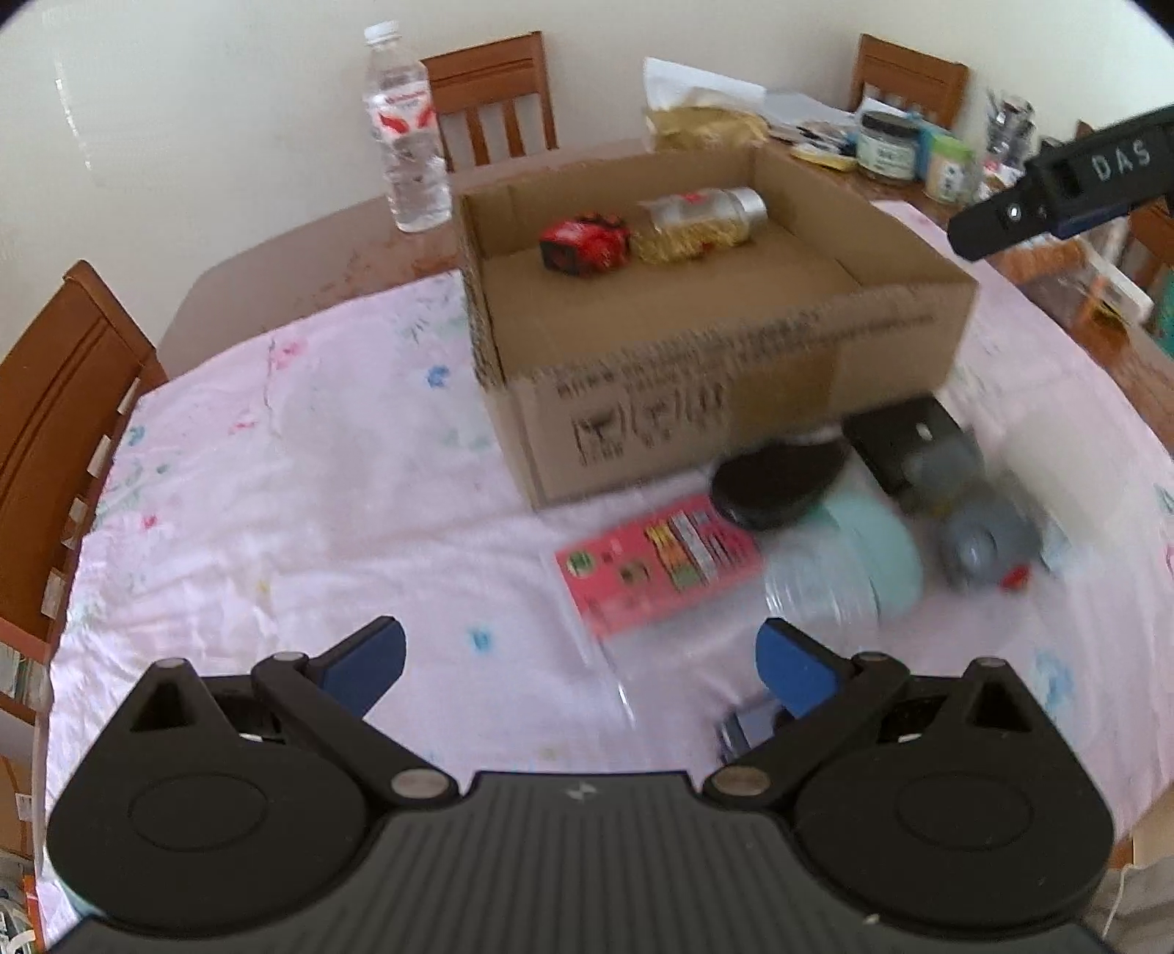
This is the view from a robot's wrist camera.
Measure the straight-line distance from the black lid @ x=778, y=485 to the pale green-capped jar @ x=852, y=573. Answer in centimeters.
5cm
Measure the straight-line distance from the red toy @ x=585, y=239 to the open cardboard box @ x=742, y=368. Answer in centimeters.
18cm
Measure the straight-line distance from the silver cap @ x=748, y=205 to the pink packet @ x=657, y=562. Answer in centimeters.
27cm
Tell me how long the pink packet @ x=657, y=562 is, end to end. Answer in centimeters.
7cm
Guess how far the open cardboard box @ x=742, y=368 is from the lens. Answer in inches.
8in
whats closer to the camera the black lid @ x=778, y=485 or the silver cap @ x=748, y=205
the black lid
